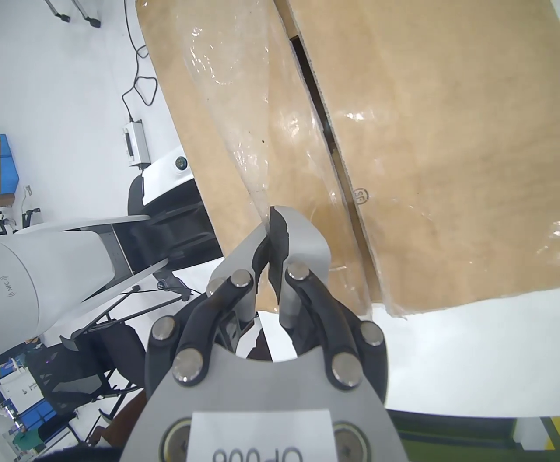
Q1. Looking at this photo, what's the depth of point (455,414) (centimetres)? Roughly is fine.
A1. 28 centimetres

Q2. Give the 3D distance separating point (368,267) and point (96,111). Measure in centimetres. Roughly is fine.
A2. 193 centimetres

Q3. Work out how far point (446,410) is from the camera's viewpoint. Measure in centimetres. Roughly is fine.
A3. 29 centimetres

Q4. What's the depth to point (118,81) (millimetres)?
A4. 1232 millimetres

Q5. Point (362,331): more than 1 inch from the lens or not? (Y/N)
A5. Y

